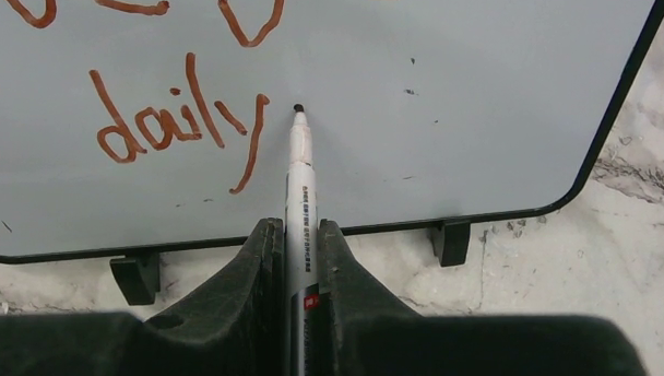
What's the depth to the surface at 346,59 in mm?

168 millimetres

For this image, determine the depth of the surface at 333,104. [mm]

181 millimetres

How far does the camera sit from the surface at 198,275 in mm?

253 millimetres

